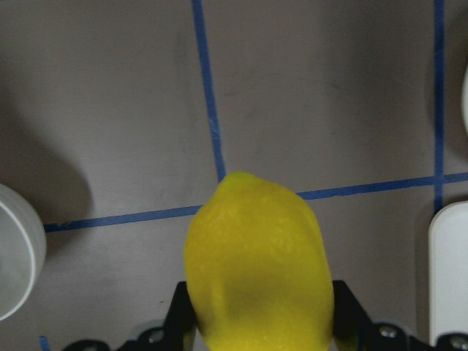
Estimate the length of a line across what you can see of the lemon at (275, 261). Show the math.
Physical span: about 5.6 cm
Opposite edges: (185, 261), (326, 261)
Apparent span = 326 - 185 = 141 px
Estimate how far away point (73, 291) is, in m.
0.401
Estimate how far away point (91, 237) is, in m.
0.385
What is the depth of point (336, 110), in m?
0.356
